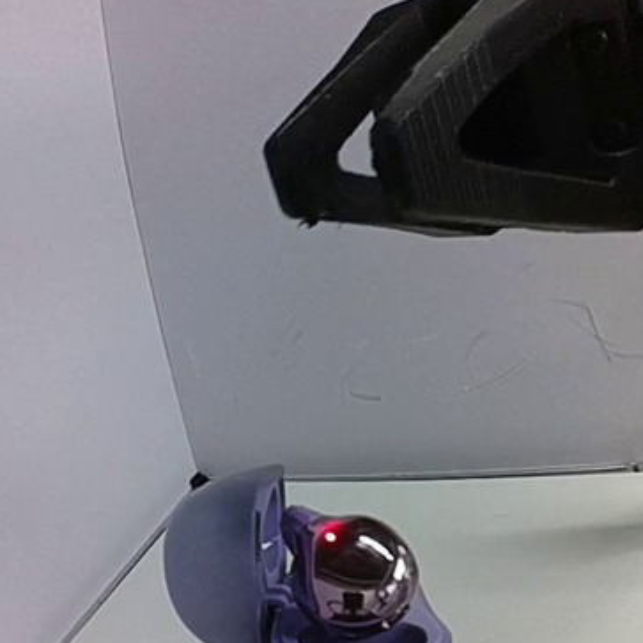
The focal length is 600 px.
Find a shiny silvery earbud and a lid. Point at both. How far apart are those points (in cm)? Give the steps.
Shiny silvery earbud: pixel (355, 578), depth: about 7.8 cm
Lid: pixel (225, 551), depth: about 8.0 cm
Difference across the image: about 1.8 cm
Depth difference = 8.0 - 7.8 = 0.2 cm
Total distance = sqrt(difference across the image^2 + depth difference^2) = sqrt(1.8^2 + 0.2^2) = 1.8 cm
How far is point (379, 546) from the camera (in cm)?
8.0
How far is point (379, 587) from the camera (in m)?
0.078
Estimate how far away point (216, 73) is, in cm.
72.2
